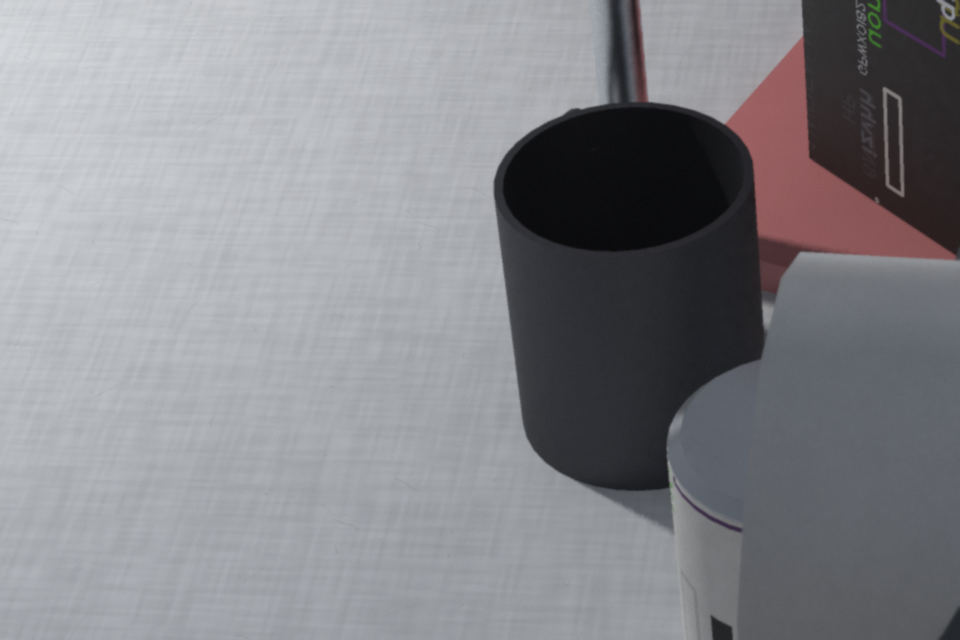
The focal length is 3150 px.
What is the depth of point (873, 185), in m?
1.125
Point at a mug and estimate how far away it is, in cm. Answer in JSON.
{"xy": [625, 308], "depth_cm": 99.5}
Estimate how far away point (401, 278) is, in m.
1.147
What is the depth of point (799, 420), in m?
0.499
